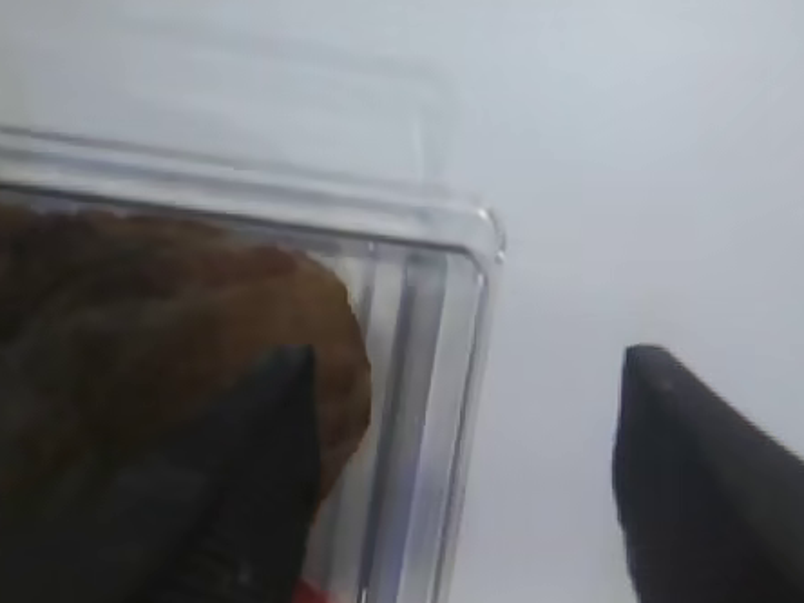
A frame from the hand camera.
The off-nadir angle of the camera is 10°.
